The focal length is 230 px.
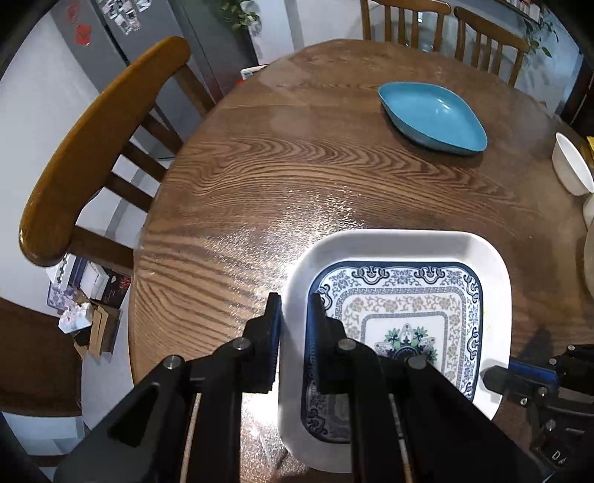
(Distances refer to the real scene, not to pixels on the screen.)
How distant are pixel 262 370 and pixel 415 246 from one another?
4.48 inches

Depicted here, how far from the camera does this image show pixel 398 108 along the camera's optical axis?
22.2 cm

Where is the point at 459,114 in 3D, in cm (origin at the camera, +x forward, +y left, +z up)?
(20.5, -21.0, 16.6)

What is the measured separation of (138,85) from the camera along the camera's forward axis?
0.218 m

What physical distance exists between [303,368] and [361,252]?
0.075 metres

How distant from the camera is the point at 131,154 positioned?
26.1cm

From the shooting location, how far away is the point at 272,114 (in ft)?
0.802

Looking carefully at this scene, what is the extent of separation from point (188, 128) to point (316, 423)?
1.287 m

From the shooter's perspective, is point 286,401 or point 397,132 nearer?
point 286,401

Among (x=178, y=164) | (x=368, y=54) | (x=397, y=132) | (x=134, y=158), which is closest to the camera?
(x=397, y=132)

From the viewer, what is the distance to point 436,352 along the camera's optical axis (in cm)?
11.0

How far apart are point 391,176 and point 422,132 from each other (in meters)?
0.056

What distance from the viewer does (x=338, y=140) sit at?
0.693ft

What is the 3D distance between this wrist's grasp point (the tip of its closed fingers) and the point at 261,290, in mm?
45

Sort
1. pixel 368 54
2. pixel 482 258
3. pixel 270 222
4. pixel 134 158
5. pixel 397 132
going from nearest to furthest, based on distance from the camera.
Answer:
1. pixel 482 258
2. pixel 270 222
3. pixel 397 132
4. pixel 134 158
5. pixel 368 54

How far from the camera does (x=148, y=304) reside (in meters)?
0.174

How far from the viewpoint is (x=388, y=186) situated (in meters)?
0.184

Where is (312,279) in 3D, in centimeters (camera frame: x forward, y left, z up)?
(13.5, -0.9, -2.2)

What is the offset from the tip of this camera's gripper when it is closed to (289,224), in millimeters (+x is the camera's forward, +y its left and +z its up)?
(53, 7, 49)

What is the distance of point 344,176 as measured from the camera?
194 millimetres

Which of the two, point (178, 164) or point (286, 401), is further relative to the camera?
point (178, 164)

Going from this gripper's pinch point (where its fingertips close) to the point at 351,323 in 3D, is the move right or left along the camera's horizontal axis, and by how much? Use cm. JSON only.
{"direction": "right", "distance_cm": 3.1}

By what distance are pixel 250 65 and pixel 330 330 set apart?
1.363m

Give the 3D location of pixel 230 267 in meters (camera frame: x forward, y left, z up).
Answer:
(0.177, 0.054, -0.020)

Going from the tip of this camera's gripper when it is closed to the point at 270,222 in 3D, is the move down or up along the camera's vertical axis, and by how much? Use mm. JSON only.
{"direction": "up", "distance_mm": 51}

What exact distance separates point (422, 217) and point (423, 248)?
51 millimetres

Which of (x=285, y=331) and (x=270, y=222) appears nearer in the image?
(x=285, y=331)
